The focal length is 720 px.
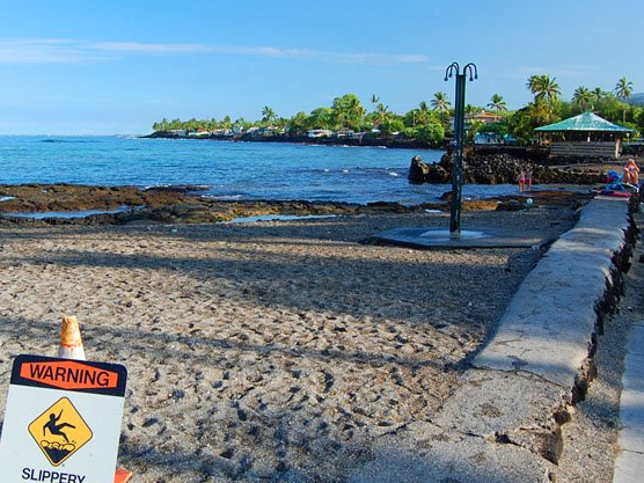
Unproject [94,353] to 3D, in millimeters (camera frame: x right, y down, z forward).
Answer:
(-1822, 900, 5667)

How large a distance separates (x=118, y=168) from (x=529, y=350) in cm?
6543

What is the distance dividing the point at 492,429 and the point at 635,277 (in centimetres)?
670

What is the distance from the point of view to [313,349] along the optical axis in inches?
230

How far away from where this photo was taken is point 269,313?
7130 millimetres

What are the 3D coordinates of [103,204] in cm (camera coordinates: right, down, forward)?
(-931, -158, 3006)

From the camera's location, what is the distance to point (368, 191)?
1556 inches

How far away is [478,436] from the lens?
398 centimetres

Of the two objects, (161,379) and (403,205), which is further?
(403,205)

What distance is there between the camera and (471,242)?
12250 millimetres

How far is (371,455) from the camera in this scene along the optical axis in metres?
3.81

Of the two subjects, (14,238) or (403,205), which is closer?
(14,238)

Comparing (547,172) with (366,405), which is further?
(547,172)

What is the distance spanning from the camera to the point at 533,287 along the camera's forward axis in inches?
300

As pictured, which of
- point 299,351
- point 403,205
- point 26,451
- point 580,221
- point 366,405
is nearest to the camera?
point 26,451

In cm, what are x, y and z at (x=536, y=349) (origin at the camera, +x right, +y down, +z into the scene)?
(159, 80, 548)

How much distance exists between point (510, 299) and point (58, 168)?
6342 centimetres

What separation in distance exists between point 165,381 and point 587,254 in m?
6.33

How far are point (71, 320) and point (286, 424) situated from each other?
155 centimetres

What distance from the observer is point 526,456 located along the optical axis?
12.4 feet

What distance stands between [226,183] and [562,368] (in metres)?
42.5

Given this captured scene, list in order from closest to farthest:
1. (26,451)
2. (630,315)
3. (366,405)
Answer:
1. (26,451)
2. (366,405)
3. (630,315)

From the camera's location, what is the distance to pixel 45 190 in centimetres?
3643
